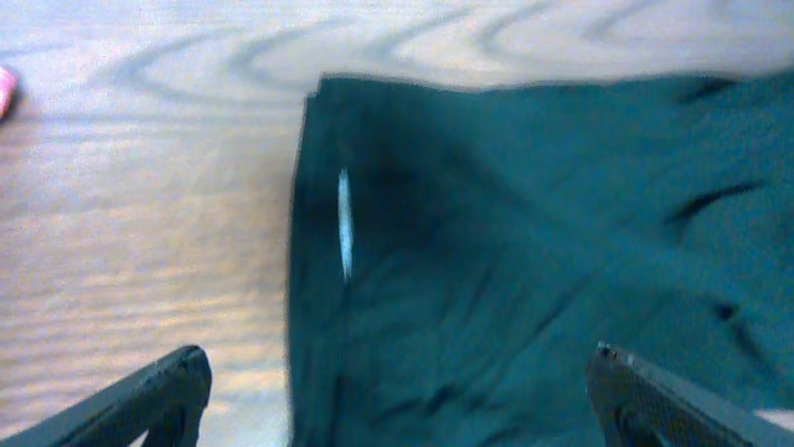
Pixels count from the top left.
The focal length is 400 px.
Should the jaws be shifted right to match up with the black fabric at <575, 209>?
yes
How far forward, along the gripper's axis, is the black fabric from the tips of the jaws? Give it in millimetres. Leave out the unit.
206
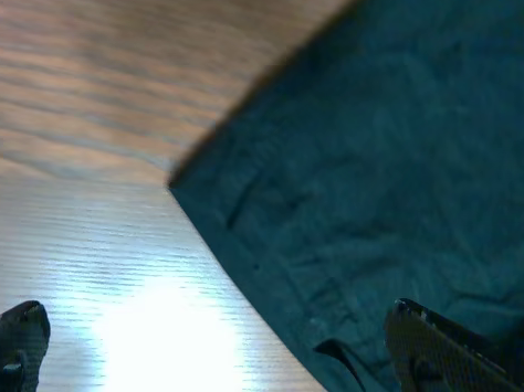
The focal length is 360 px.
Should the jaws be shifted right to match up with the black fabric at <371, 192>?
yes
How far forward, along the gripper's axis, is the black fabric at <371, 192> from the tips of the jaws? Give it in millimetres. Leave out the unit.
152
